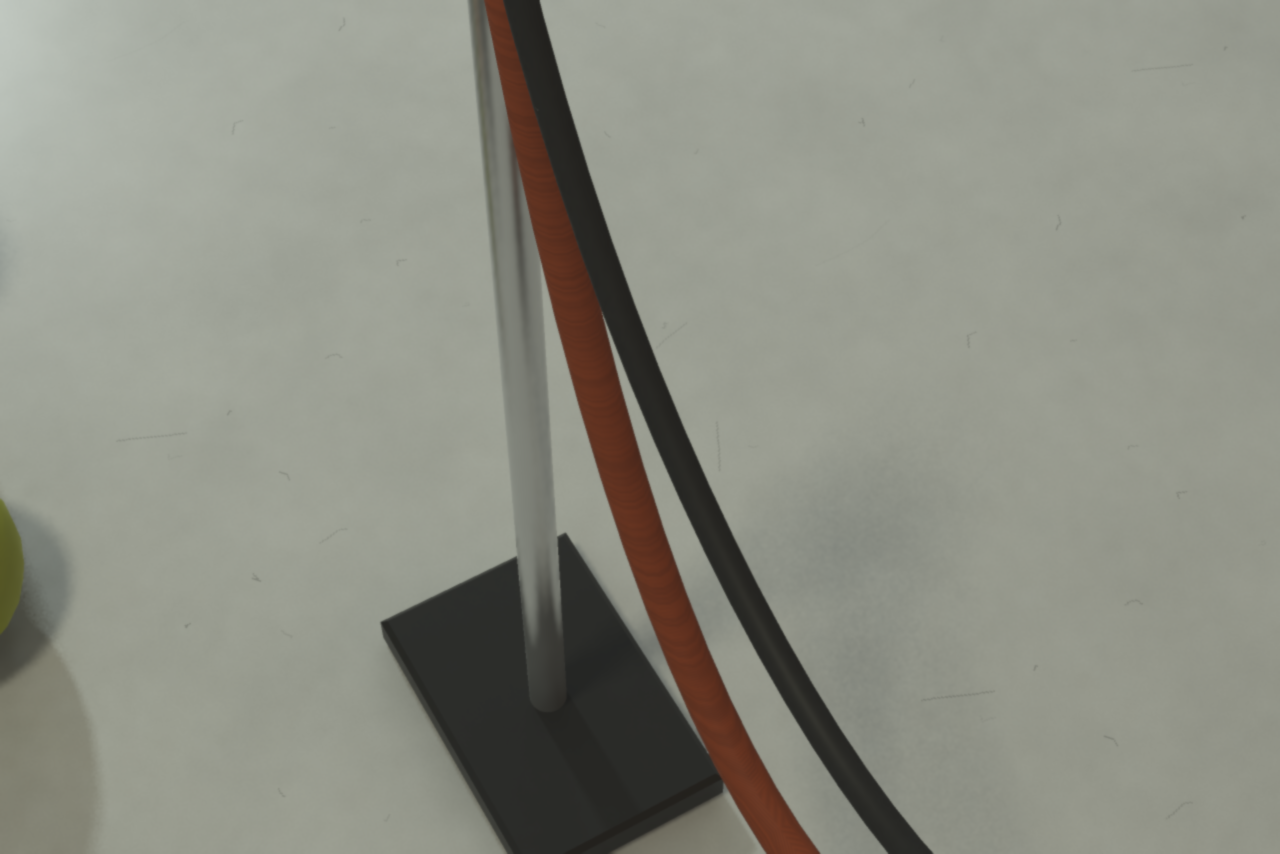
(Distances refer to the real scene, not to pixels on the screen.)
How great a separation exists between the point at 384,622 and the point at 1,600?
12.5 cm

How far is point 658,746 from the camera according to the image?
2.437 ft

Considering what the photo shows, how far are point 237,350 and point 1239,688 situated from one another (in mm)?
378

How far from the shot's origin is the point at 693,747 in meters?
0.743

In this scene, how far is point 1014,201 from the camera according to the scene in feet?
2.914

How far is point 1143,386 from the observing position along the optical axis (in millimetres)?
840

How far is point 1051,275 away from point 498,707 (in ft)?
0.911

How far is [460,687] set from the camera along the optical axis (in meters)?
0.755

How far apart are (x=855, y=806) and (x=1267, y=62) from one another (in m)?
0.539

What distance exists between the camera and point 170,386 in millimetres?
840

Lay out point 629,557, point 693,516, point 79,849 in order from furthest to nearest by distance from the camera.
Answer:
point 79,849 → point 629,557 → point 693,516

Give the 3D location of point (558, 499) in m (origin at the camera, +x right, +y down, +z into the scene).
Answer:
(-0.029, 0.026, 0.813)

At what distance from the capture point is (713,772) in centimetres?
73.8

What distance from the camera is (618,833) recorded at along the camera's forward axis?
728 mm

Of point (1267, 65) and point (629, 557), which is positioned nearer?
point (629, 557)

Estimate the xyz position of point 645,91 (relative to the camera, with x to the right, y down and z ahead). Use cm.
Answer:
(0.2, -13.5, 92.0)

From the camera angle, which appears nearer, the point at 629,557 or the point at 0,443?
the point at 629,557

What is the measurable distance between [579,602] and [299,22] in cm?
30.6

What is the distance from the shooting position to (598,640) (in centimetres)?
76.4

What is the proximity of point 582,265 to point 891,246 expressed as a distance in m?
0.376

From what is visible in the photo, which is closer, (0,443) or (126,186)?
(0,443)

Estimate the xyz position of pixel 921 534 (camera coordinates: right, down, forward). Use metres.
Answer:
(0.099, 0.038, 0.805)

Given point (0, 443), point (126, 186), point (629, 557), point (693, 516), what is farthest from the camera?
point (126, 186)
